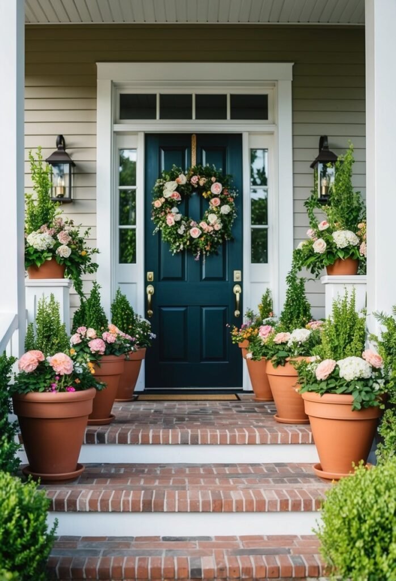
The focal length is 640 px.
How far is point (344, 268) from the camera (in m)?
4.133
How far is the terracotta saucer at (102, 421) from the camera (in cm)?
396.5
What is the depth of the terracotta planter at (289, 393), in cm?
400.8
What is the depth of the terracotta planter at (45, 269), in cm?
434.4
